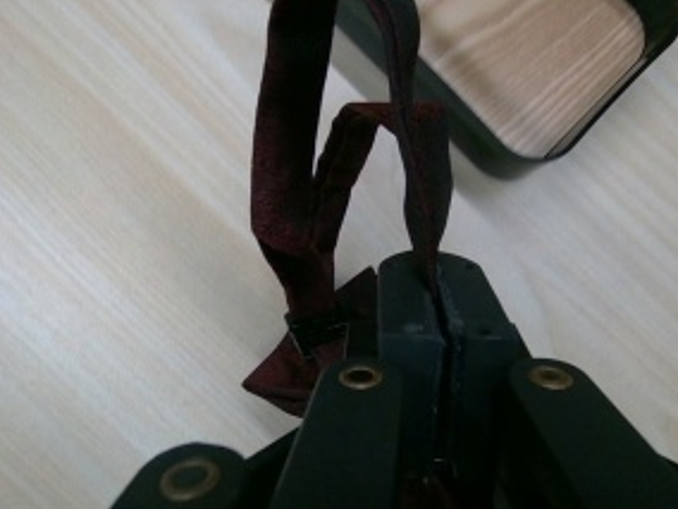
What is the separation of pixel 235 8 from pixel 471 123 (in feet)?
0.35

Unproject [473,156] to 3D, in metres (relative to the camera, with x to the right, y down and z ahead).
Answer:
(0.054, -0.039, 0.204)

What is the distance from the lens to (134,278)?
0.20 m

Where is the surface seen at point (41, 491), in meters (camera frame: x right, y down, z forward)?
(-0.103, 0.082, 0.186)

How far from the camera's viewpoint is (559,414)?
62 millimetres

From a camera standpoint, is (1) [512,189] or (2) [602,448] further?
(1) [512,189]

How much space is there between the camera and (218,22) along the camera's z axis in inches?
8.34

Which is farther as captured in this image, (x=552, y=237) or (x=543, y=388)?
(x=552, y=237)

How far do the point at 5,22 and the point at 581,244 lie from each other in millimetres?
241

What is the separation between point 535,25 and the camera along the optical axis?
0.21 m

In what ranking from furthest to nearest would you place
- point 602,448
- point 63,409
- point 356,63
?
point 356,63 → point 63,409 → point 602,448

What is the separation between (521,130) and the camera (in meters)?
0.21

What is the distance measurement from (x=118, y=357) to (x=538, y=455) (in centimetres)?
16.9

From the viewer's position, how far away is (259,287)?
0.651 feet

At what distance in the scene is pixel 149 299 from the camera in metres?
0.20

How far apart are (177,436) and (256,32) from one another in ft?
0.52

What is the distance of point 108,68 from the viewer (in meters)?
0.21

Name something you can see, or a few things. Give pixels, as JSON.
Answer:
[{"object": "dark red bow tie", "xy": [316, 232]}]
